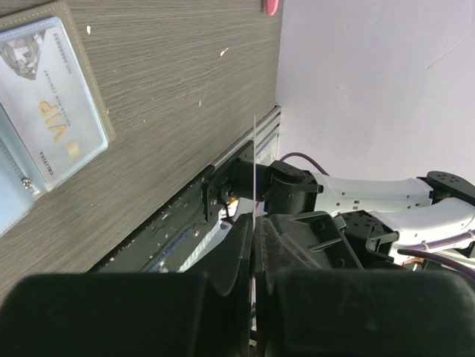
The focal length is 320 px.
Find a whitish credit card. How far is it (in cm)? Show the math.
Location: (31, 70)
Edge pixels: (16, 39), (85, 163)
Size in pixels = sqrt((85 - 16)**2 + (163 - 39)**2) = 142 px
Actual size ~ 8.8 cm
Depth = focal length * actual size / size in pixels = 320 * 8.8 / 142 = 19.8 cm
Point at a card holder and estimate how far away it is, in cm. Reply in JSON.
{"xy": [27, 124], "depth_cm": 18.8}
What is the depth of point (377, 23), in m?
0.637
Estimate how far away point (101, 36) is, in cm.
23.9
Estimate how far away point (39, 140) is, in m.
0.198
